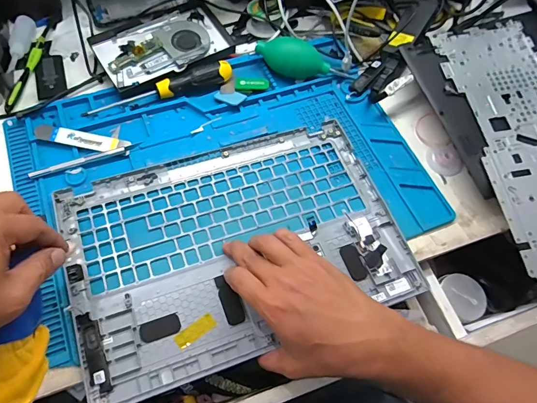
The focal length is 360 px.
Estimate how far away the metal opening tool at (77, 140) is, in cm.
44.8
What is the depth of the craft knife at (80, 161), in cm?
43.5
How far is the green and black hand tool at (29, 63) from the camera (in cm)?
49.0
